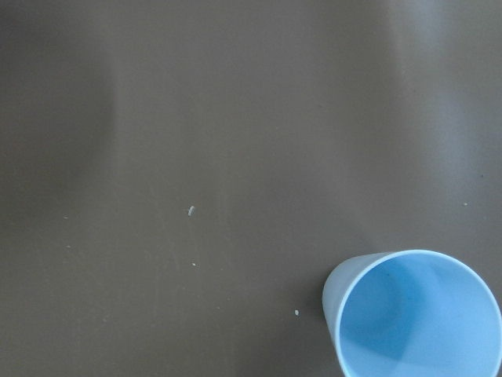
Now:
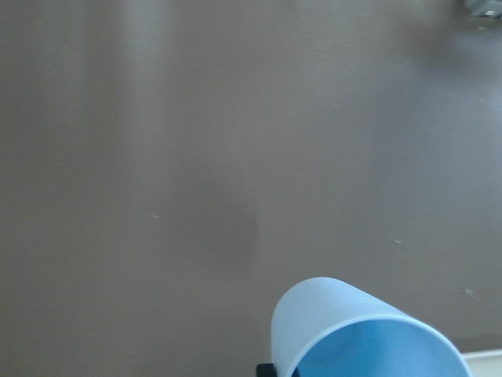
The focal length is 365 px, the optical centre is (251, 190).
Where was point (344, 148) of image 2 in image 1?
out of view
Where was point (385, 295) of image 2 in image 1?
out of view
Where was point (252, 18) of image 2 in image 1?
out of view
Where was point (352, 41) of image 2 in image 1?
out of view
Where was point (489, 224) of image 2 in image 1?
out of view
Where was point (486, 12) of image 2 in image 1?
out of view
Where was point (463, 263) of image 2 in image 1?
out of view
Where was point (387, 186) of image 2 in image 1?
out of view
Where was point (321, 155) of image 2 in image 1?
out of view
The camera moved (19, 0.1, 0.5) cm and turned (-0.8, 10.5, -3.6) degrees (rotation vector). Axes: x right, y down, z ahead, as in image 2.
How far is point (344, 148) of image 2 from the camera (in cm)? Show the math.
Same point in image 1: out of view, so can't triangulate
Depth by eye ≈ 31.0 cm
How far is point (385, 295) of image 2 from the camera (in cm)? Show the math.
Same point in image 1: out of view, so can't triangulate
Depth by eye ≈ 30.7 cm
